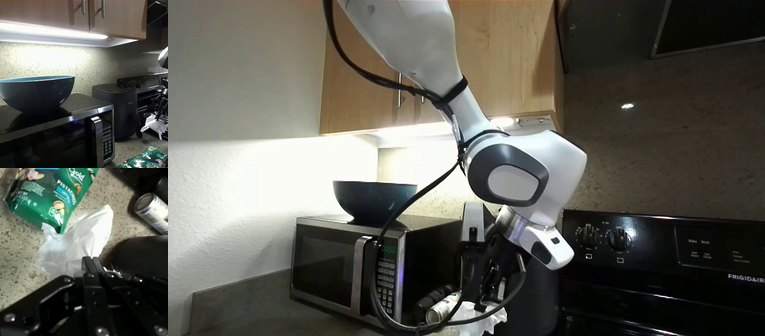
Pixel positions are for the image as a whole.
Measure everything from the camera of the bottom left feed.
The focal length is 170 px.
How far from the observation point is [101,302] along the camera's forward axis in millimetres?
88

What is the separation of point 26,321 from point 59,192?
0.782 feet

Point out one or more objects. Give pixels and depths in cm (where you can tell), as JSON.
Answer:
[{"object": "air fryer", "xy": [155, 257], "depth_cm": 30.6}, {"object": "can", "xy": [164, 215], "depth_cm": 40.3}, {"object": "napkin", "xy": [71, 249]}]

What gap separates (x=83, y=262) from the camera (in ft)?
0.519

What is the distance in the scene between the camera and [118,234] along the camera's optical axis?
402 mm

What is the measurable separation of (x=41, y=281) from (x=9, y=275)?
5.8 centimetres

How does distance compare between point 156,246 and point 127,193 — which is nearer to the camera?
point 156,246

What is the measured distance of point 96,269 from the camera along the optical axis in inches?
5.69

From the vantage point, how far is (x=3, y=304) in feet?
0.898

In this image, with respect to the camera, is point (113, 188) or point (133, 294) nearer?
point (133, 294)

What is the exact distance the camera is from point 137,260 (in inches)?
13.02

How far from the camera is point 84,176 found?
0.336 metres

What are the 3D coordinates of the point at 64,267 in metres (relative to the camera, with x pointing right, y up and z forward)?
(-0.020, -0.016, 0.172)

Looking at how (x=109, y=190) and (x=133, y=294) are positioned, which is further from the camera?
(x=109, y=190)

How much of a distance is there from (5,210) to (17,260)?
88 millimetres

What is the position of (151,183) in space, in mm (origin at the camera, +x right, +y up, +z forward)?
(149, 154, 408)

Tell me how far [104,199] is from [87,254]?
9.58 inches

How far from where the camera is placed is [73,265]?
169 millimetres
